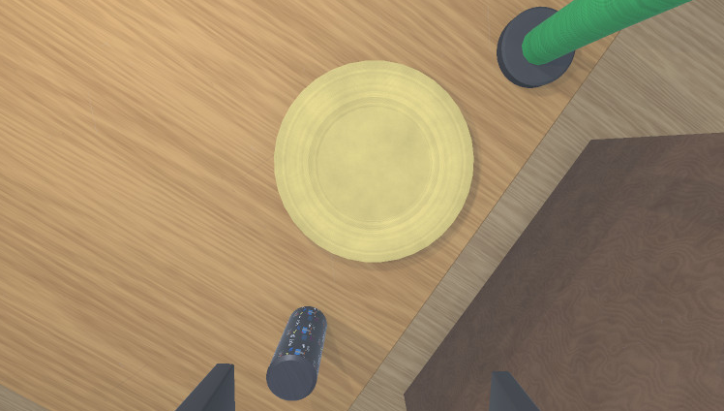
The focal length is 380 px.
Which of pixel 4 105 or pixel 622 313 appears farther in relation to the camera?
pixel 622 313

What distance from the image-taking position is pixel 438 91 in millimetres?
470

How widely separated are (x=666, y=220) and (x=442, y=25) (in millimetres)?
563

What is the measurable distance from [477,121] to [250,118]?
0.289 meters

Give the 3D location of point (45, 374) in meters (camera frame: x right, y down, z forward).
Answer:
(-0.441, 0.236, 0.535)

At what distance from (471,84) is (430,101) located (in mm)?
60

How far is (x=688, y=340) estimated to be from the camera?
533 millimetres

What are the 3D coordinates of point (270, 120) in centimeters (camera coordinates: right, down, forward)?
(-11.5, -10.7, 48.9)

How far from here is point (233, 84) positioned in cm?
48.3

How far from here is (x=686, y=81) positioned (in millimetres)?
1078

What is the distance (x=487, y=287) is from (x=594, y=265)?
1.243 ft

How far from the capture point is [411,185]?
49.7cm

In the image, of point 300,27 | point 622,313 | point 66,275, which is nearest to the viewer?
point 300,27

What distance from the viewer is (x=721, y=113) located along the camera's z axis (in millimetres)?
1091

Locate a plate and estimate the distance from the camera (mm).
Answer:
(374,161), 493 mm

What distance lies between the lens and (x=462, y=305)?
1165 millimetres

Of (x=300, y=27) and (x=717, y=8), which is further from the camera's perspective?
(x=717, y=8)

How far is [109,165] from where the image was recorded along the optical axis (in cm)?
49.6

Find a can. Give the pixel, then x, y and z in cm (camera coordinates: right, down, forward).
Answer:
(298, 355), at (-6.6, 15.5, 39.5)
